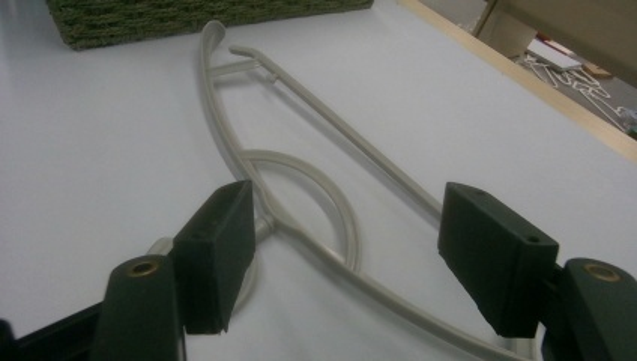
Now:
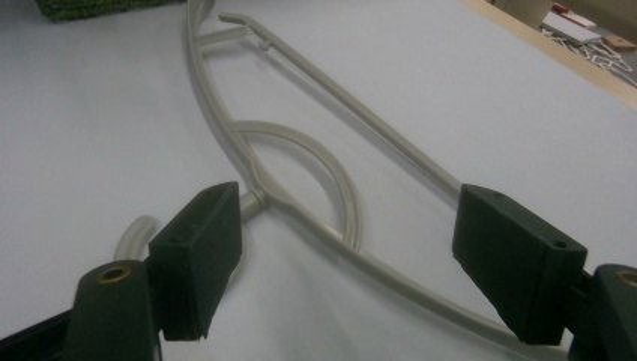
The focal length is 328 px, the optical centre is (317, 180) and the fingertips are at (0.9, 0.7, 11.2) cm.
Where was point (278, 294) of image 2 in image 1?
[287, 312]
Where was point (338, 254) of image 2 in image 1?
[340, 276]
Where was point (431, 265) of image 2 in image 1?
[423, 286]
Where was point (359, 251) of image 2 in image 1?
[359, 273]
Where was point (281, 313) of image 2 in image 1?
[290, 330]
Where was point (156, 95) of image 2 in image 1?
[172, 123]
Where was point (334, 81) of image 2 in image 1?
[334, 113]
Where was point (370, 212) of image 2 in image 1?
[368, 237]
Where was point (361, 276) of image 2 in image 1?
[360, 296]
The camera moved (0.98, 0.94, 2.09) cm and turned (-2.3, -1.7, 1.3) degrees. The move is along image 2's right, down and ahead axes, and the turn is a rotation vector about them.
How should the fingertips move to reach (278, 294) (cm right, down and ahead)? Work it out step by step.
In image 1: (287, 312)
Lens distortion: small
With the camera's turn undone = (287, 312) rotated by (2.3, 1.7, -1.3) degrees = (300, 297)
Parallax in x = 300 - 278 = 22 px
Pixels from centre = 300 - 317 = -17 px
Depth = (focal length * move right - pixels from centre * move ahead) / parallax = (328 * 0.98 - (-17) * 2.09) / 22 = (321.44 - (-35.53)) / 22 = 356.97 / 22 = 16.2 cm
Right of the camera = (x - centre x) * depth / focal length = (278 - 317) * 16.2 / 328 = -1.9 cm
Down from the camera = (y - centre y) * depth / focal length = (294 - 180) * 16.2 / 328 = 5.6 cm
Offset = (right, down, depth) - fingertips = (-1.9, 5.6, 16.2) - (0.9, 0.7, 11.2) = (-2.8, 4.9, 5.0) cm
Between the fingers? no
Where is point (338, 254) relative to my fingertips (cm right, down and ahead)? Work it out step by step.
In image 1: (340, 276)
Lens distortion: small
With the camera's turn undone = (340, 276) rotated by (2.3, 1.7, -1.3) degrees = (352, 261)
Parallax in x = 352 - 338 = 14 px
Pixels from centre = 352 - 317 = 35 px
Depth = (focal length * move right - pixels from centre * move ahead) / parallax = (328 * 0.98 - 35 * 2.09) / 14 = (321.44 - 73.15) / 14 = 248.29 / 14 = 17.7 cm
Right of the camera = (x - centre x) * depth / focal length = (338 - 317) * 17.7 / 328 = 1.1 cm
Down from the camera = (y - centre y) * depth / focal length = (254 - 180) * 17.7 / 328 = 4.0 cm
Offset = (right, down, depth) - fingertips = (1.1, 4.0, 17.7) - (0.9, 0.7, 11.2) = (0.2, 3.3, 6.5) cm
Between the fingers? no
